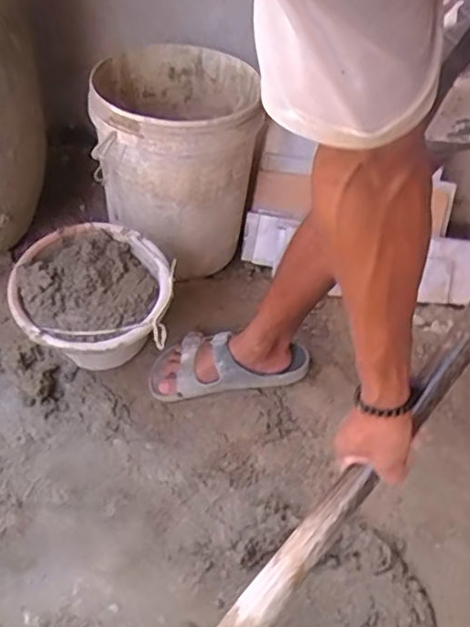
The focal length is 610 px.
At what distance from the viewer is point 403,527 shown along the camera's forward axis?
35.91 inches

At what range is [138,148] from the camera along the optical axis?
103.8 centimetres

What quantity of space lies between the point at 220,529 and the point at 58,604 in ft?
0.845

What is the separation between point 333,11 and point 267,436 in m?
0.806

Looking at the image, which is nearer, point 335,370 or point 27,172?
point 335,370

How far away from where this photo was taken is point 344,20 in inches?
11.99

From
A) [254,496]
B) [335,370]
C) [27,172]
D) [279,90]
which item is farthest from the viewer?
[27,172]

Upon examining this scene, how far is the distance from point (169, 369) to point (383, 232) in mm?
664

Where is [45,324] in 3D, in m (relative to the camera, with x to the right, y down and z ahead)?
(-0.292, 0.016, 0.943)

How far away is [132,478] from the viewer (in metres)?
1.018

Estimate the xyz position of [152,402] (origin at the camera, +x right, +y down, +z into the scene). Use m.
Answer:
(-0.142, 0.153, 1.061)

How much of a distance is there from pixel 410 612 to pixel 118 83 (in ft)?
3.451

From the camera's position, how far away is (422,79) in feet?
1.168

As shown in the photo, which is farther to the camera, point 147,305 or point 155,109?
point 155,109

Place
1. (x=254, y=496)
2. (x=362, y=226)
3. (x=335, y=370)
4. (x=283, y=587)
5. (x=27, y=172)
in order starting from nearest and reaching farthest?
(x=362, y=226), (x=283, y=587), (x=254, y=496), (x=335, y=370), (x=27, y=172)

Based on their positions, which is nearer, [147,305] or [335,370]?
[147,305]

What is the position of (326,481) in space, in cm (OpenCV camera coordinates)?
(14.4, 26.5, 98.0)

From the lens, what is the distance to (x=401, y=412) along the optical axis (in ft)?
1.901

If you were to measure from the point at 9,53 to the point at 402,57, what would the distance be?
0.984 m

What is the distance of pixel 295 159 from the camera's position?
1329 mm

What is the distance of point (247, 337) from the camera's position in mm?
1009

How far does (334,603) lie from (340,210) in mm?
640

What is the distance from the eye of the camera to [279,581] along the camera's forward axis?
25.12 inches
